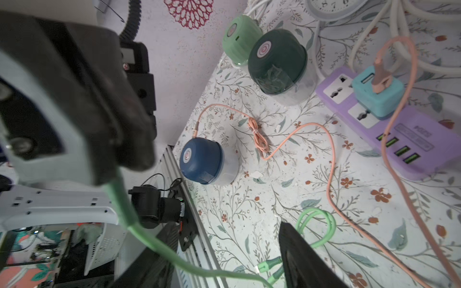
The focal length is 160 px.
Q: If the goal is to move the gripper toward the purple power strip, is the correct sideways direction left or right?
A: right
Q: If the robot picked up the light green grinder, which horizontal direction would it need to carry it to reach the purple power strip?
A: right
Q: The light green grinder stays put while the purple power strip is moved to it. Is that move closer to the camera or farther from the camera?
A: farther
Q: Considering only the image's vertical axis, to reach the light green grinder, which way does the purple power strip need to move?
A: up
